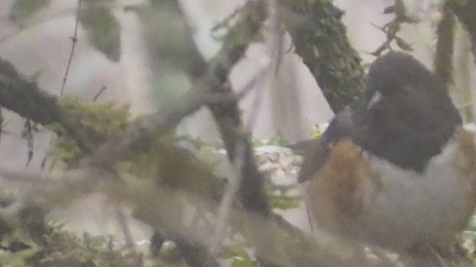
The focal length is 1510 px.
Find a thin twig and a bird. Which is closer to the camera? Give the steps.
Thin twig: pixel (74, 34), depth: about 66.9 cm
Bird: pixel (394, 163), depth: about 84.3 cm
Compare the depths: 66.9 < 84.3
Answer: thin twig
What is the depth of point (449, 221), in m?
0.821
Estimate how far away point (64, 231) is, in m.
0.707
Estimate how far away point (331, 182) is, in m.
0.835
